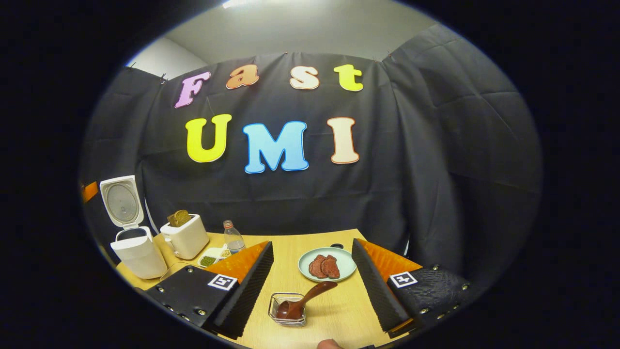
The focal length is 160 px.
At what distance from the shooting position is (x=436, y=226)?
0.545 m

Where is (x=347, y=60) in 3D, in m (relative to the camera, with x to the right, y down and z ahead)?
(0.248, -0.920, 0.775)

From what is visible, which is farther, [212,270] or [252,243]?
[252,243]

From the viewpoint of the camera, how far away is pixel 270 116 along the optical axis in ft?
2.571

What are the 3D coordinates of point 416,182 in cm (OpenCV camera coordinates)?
(54.5, 2.9, 68.2)

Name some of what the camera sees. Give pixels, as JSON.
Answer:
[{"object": "wooden spoon", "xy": [304, 299]}, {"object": "wire chopstick holder", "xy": [286, 309]}]

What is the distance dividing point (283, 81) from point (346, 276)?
1102 mm

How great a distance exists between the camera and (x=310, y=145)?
31.97 inches

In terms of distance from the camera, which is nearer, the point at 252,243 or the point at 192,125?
the point at 252,243

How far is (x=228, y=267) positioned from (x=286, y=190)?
0.747 meters

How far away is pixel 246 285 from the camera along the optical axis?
65 millimetres

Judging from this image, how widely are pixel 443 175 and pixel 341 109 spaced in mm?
676

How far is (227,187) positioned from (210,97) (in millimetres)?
670

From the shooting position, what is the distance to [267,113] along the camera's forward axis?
781 mm

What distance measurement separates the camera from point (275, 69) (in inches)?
29.46

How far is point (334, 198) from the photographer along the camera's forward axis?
2.750 ft

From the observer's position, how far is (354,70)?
782 millimetres
